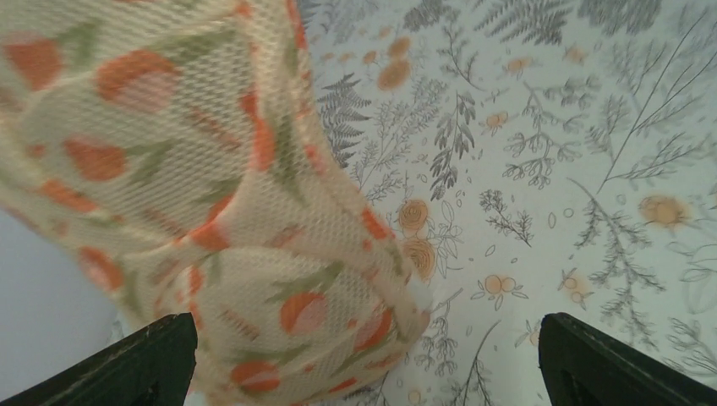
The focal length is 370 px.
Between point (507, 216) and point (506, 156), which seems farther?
point (506, 156)

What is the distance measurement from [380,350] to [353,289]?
59 mm

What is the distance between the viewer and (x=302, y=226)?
0.552 feet

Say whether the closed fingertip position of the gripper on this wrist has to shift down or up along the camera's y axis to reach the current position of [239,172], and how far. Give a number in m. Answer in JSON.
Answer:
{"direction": "up", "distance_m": 0.047}

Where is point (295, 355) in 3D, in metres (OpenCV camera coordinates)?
(-0.034, 0.082, 0.195)

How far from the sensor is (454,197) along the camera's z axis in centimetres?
29.6

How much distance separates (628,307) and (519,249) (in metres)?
0.068

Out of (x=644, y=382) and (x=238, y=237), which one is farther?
(x=238, y=237)

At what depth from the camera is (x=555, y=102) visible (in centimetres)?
28.3

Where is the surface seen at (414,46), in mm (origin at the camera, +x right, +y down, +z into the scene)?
(60, -172, 402)

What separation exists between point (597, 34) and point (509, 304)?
22.5 cm

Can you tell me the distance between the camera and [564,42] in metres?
0.300

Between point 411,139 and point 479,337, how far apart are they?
0.604ft

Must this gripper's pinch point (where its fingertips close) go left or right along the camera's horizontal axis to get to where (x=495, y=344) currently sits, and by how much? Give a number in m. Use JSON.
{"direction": "right", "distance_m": 0.085}

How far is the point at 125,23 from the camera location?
0.127 m

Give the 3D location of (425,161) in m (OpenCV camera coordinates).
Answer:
(0.059, -0.036, 0.327)

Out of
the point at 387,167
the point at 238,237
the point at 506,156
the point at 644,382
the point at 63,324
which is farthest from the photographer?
the point at 63,324

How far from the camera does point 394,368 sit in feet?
0.862

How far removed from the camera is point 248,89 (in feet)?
0.468

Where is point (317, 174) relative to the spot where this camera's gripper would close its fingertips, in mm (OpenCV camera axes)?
(-21, -47, 67)

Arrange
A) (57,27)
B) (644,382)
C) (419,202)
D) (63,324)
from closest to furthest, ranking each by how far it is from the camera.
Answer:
(644,382) < (57,27) < (419,202) < (63,324)

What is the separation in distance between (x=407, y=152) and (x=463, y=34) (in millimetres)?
141

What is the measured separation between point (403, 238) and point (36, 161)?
0.235m

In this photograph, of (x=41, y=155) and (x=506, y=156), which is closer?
(x=41, y=155)

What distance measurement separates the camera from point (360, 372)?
0.232m

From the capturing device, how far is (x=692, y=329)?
0.188 m

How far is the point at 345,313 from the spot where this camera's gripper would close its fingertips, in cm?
10.1
